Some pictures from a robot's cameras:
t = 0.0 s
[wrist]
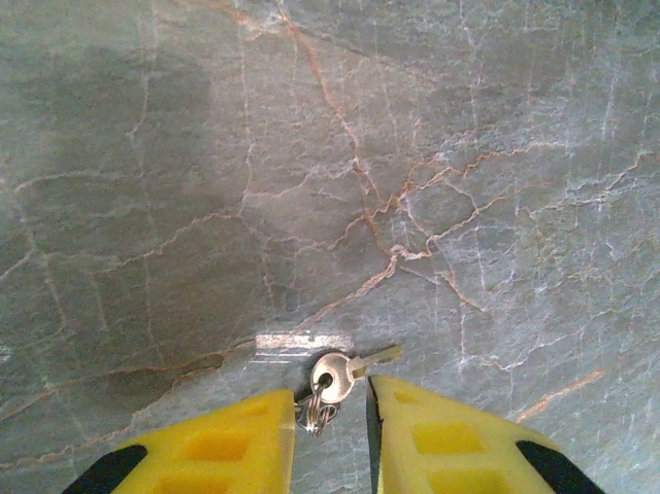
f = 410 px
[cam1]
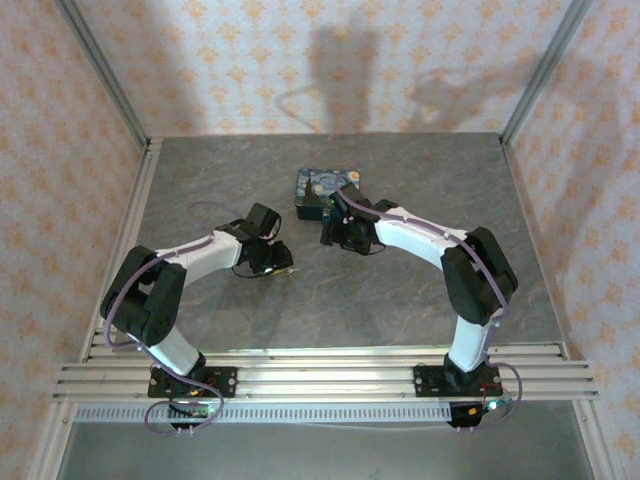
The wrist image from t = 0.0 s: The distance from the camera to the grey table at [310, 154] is 0.096 meters.
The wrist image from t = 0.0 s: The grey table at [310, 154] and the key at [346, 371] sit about 0.064 meters from each other.
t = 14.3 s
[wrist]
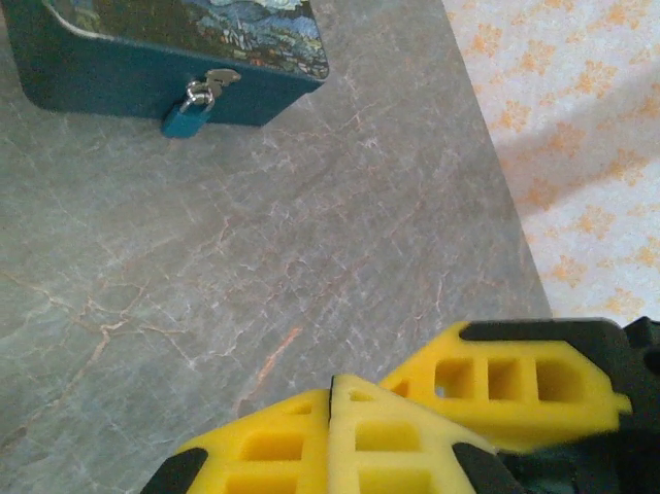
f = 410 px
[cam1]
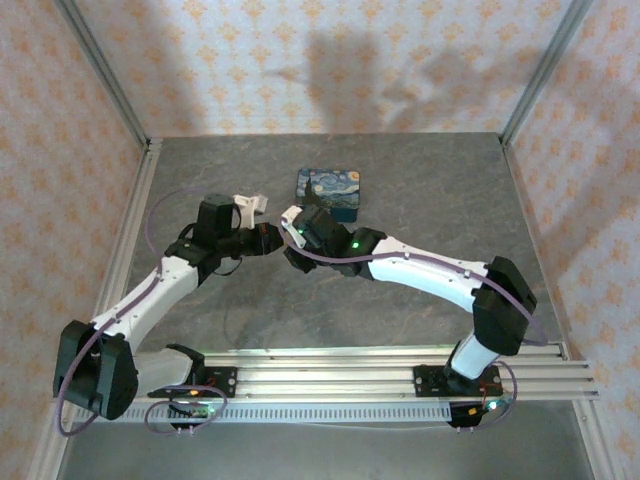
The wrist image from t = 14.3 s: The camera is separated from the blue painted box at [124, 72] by 0.207 meters.
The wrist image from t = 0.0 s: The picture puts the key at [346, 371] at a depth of 0.119 meters.
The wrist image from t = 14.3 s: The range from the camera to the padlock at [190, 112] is 0.257 meters.
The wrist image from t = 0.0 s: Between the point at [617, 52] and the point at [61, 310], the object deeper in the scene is the point at [617, 52].
